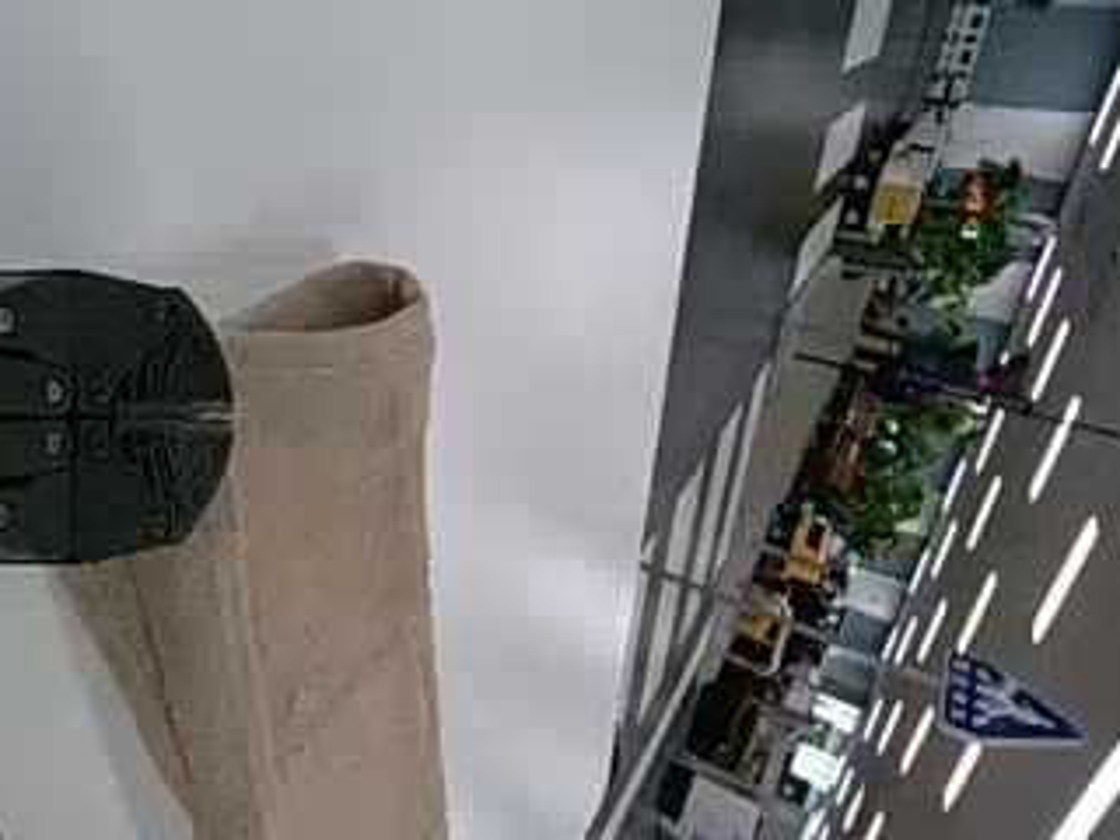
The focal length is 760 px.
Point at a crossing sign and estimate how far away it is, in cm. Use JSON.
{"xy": [995, 708], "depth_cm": 306.9}
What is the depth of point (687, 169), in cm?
60.9
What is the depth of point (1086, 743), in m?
4.778
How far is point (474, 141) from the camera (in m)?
0.362
